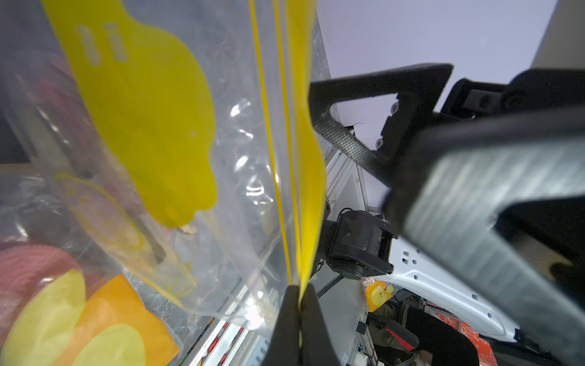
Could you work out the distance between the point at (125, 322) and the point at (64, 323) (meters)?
Around 0.033 metres.
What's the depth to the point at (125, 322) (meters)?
Roughly 0.139 metres from the viewpoint.
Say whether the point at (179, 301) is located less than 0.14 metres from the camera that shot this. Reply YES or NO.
NO
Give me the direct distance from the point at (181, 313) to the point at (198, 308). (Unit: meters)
Straight line: 0.017 metres.
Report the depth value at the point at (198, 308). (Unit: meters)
The point at (198, 308) sits about 0.223 metres away.
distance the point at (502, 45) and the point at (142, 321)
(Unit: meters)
Approximately 0.584 metres.
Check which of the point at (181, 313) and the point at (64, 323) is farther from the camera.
The point at (181, 313) is the more distant one.
